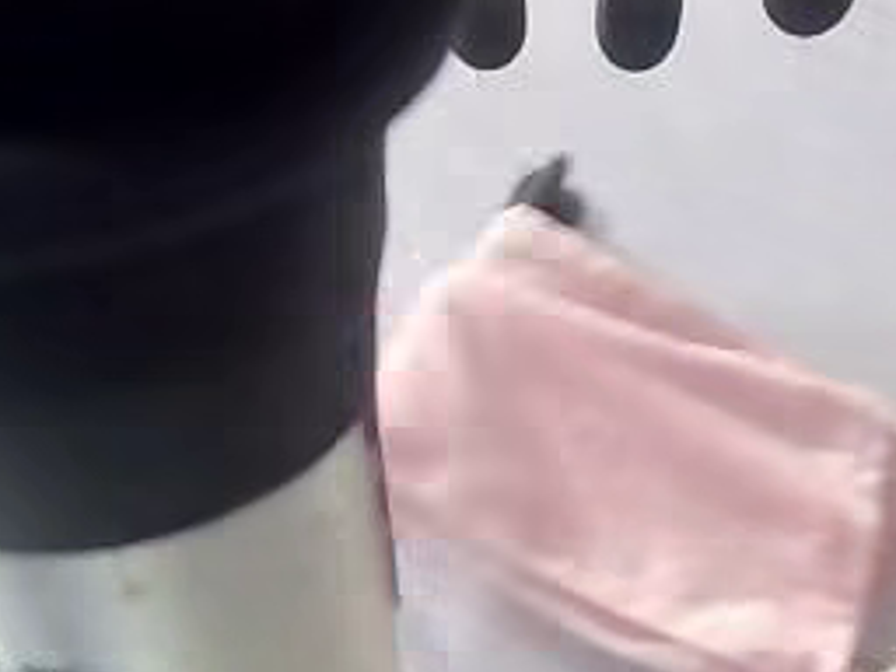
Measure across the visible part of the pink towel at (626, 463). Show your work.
Real size ≈ 35.0 cm
Edge pixels: (396, 336), (868, 597)
Size in the image = √((868 − 396)² + (597 − 336)²) = 539 px
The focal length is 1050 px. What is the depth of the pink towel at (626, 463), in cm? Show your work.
Depth = focal length × real size ÷ size in the image = 1050 × 35.0 ÷ 539 = 68.2 cm
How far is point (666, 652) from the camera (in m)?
0.614
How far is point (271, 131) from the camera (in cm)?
6.0
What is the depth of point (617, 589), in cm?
62.6
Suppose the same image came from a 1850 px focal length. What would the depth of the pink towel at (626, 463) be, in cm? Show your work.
Depth = focal length × real size ÷ size in the image = 1850 × 35.0 ÷ 539 = 120.1 cm
